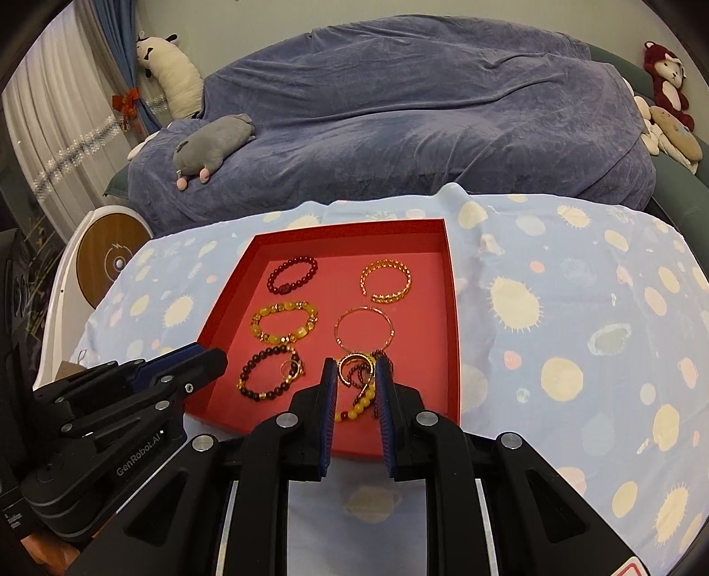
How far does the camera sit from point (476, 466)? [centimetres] About 6.2cm.
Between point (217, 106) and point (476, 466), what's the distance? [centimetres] I'd say 178.0cm.
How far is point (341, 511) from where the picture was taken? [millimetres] Point (341, 511) sits about 161mm away.
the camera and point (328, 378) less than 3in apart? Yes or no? No.
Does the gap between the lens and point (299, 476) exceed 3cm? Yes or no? Yes.
